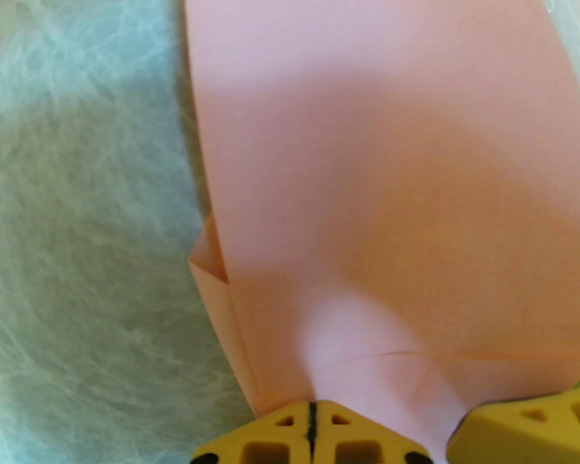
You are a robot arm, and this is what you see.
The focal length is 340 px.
Please compute the straight-line distance between the point at (404,127) and the point at (427,306). I need it in centimeters. Roughly is fine.

4

What is the Euclidean distance between the point at (522,340) and the point at (374,163)? I need it in centimeters. Roughly is fine.

7

Taking depth into account, what's the distance between the point at (232,325) and the point at (425,192)? I need it in centimeters. Roughly is fine.

5

